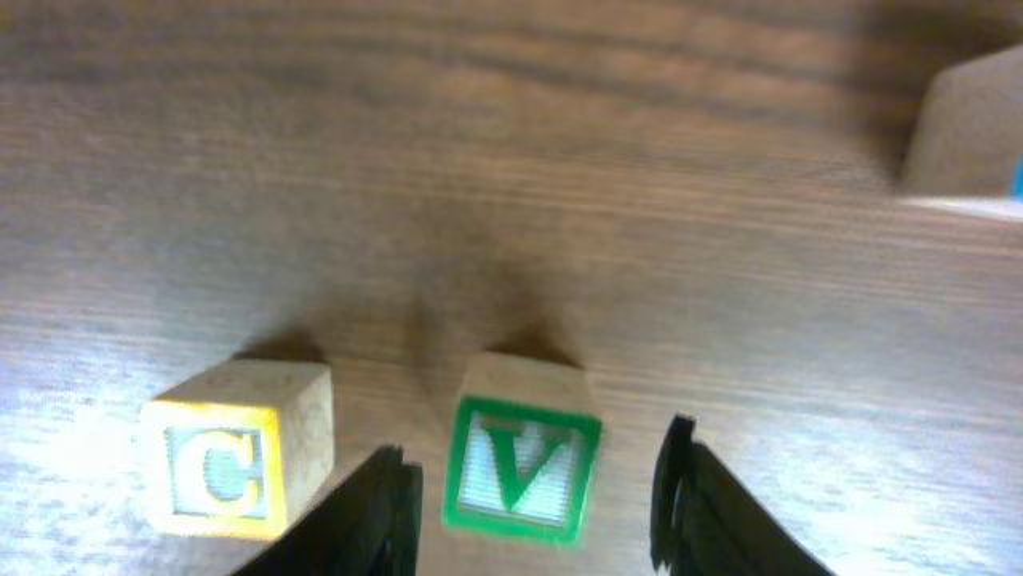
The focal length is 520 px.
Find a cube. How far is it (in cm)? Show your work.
Location: (235, 426)
Opposite edges: (146, 449), (333, 449)
Size in pixels = 333 − 146 = 187 px
Actual size ≈ 4.1 cm
Depth = focal length × actual size ÷ size in pixels = 520 × 4.1 ÷ 187 = 11.4 cm
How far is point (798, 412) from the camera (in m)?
0.13
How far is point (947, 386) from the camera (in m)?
0.13
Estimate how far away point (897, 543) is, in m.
0.14
